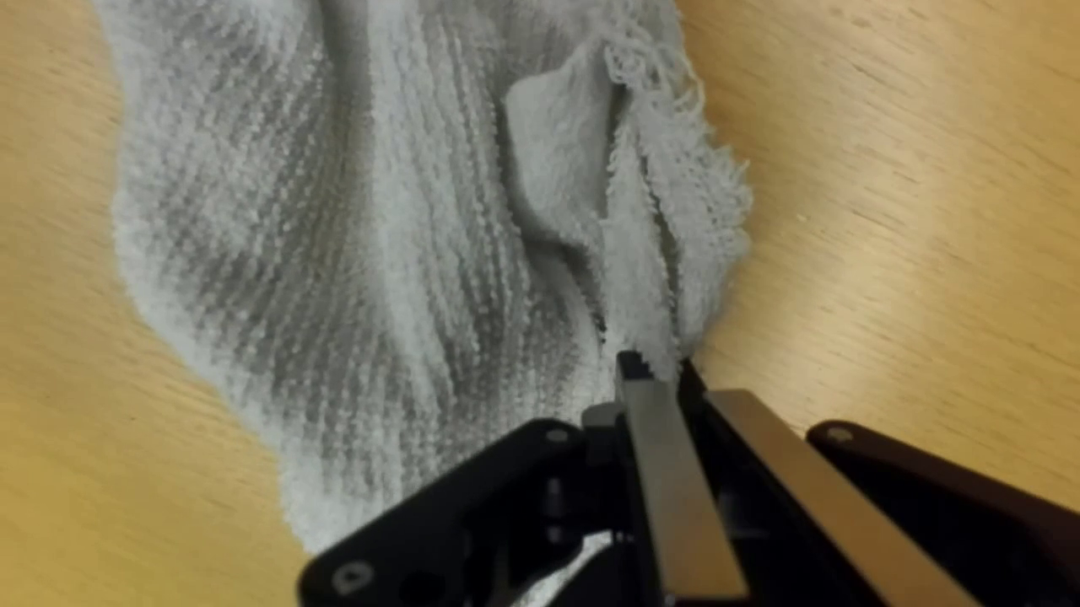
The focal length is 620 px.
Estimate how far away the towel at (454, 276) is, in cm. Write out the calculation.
True size ≈ 14.6 cm
Endpoints: (122, 276), (727, 276)
Apparent size = 727 - 122 = 605 px
Depth = focal length * true size / apparent size = 620 * 14.6 / 605 = 15.0 cm
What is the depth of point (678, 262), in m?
0.154
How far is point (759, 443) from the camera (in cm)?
11.6
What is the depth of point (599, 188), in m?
0.158
